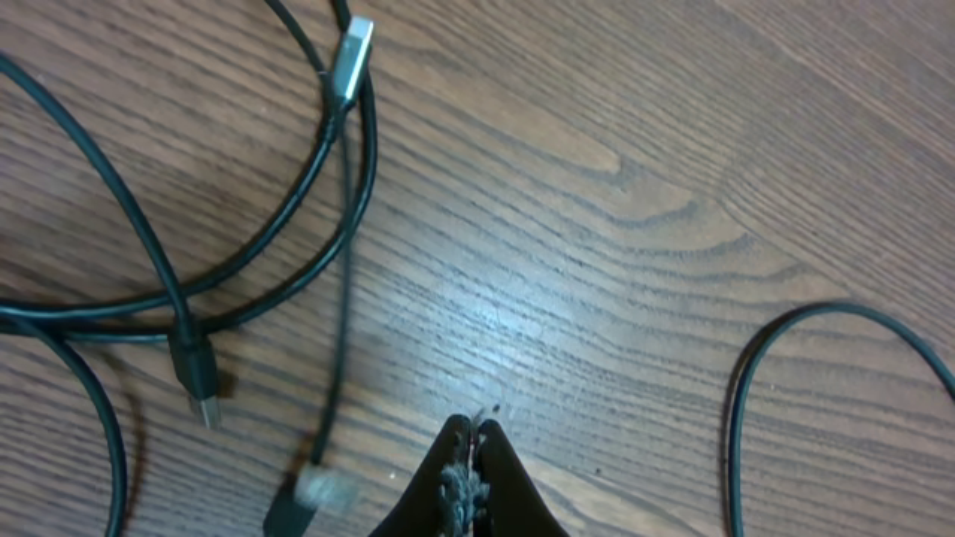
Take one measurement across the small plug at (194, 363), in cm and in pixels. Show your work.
Actual span: about 3.2 cm
Edges: (187, 329), (209, 427)
Apparent span = sqrt((209 - 187)^2 + (427 - 329)^2) = 100 px
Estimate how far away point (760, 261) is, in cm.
21.0
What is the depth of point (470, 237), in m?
0.18
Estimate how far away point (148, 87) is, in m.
0.15
